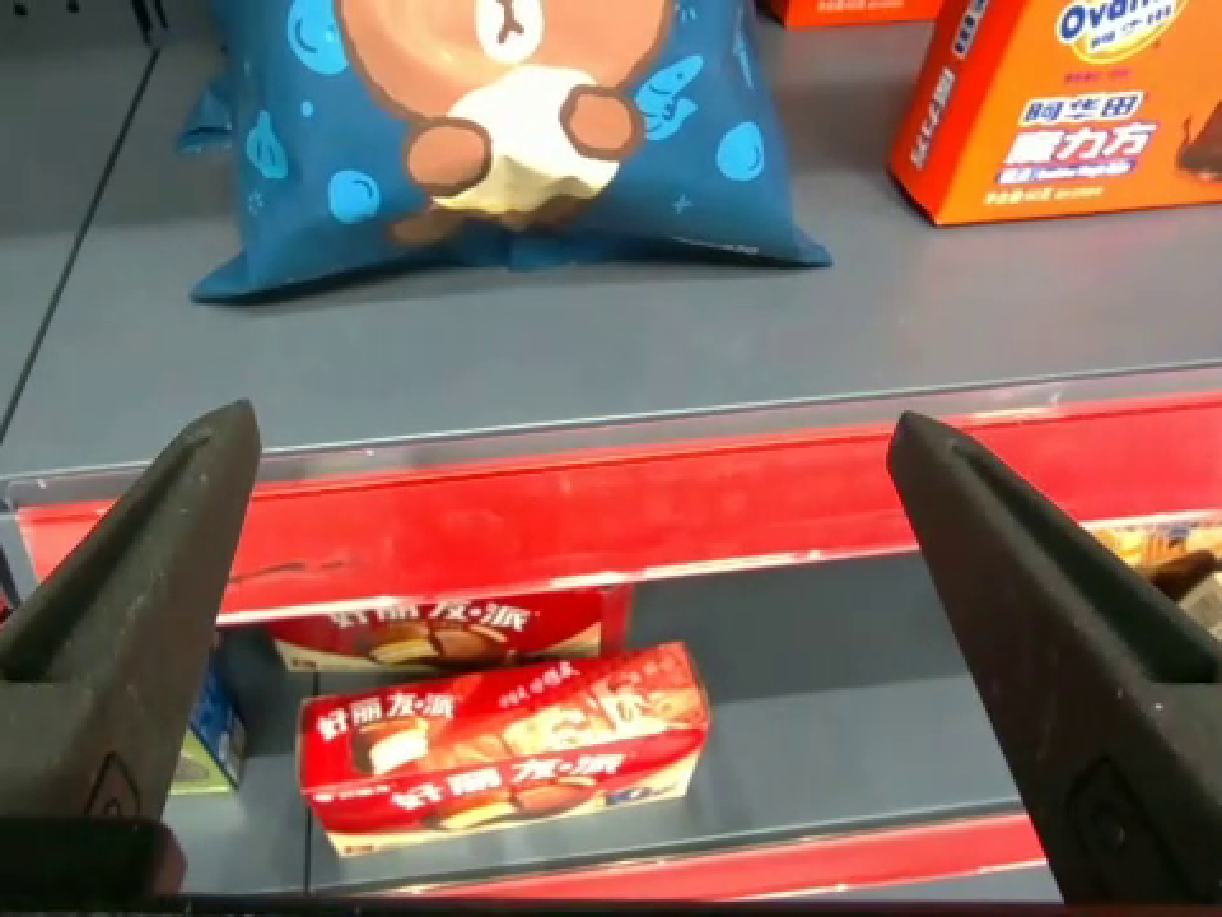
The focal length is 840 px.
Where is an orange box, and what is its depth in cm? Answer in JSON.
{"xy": [1136, 103], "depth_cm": 26.0}
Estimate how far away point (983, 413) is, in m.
0.236
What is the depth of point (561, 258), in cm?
27.6
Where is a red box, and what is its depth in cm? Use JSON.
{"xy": [502, 739], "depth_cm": 47.2}
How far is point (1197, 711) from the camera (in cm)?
7.3
